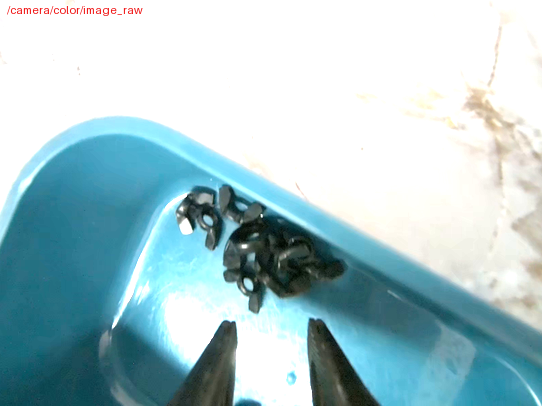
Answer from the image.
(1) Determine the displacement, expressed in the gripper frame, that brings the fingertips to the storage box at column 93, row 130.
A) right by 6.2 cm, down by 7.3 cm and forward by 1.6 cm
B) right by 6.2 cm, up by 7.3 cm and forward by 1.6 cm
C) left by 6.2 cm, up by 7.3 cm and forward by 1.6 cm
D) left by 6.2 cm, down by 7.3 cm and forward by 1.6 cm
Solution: C) left by 6.2 cm, up by 7.3 cm and forward by 1.6 cm
